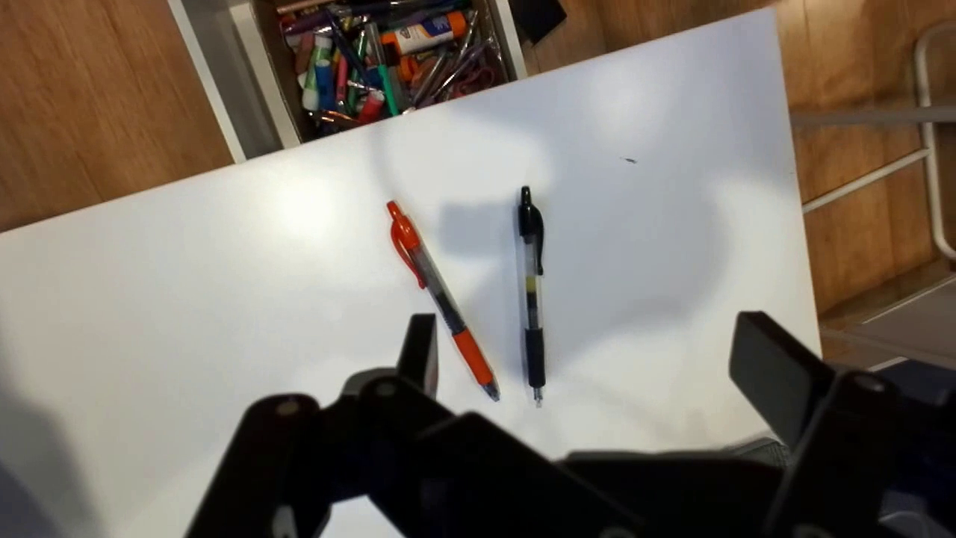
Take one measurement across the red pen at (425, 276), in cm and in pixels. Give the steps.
Actual span ≈ 13.6 cm
Edges: (387, 204), (491, 398)
Apparent span = √((491 − 387)² + (398 − 204)²) = 220 px
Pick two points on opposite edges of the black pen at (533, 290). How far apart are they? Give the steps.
Actual span ≈ 13.9 cm
Edges: (528, 186), (540, 404)
Apparent span = √((540 − 528)² + (404 − 186)²) = 218 px
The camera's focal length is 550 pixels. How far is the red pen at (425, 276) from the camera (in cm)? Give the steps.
Depth = focal length × actual span / apparent span = 550 × 13.6 / 220 = 34.0 cm
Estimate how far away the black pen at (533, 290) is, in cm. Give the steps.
Depth = focal length × actual span / apparent span = 550 × 13.9 / 218 = 35.1 cm
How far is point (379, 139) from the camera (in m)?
0.31
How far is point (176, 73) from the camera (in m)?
0.94
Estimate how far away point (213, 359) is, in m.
0.33
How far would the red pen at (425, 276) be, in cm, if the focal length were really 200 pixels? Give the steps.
Depth = focal length × actual span / apparent span = 200 × 13.6 / 220 = 12.4 cm
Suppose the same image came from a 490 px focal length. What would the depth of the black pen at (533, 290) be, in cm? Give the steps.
Depth = focal length × actual span / apparent span = 490 × 13.9 / 218 = 31.2 cm
